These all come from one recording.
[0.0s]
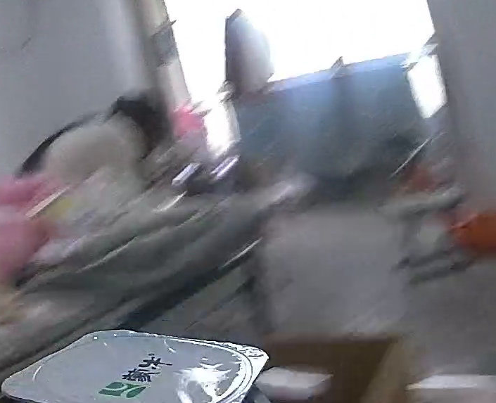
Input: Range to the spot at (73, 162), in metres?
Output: About 1.57 metres.
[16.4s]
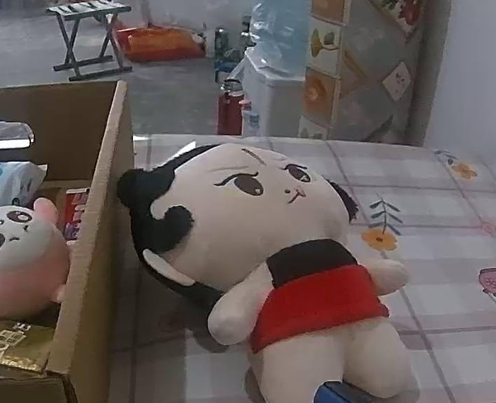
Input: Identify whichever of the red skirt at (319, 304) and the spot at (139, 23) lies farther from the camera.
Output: The spot at (139, 23).
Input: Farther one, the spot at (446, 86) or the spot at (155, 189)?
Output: The spot at (446, 86).
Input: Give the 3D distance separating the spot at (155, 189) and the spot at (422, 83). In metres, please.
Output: About 0.72 metres.
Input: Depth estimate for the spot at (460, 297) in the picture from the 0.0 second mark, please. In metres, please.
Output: About 1.81 metres.
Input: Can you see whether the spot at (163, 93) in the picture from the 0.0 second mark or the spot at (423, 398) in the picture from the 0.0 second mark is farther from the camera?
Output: The spot at (163, 93) in the picture from the 0.0 second mark.
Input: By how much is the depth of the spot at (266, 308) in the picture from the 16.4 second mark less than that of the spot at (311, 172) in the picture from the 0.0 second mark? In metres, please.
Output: 3.91 metres.
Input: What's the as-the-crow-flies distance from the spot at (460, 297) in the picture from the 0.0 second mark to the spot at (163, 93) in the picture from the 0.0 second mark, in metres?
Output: About 2.53 metres.
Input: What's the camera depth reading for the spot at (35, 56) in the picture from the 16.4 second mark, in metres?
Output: About 2.37 metres.
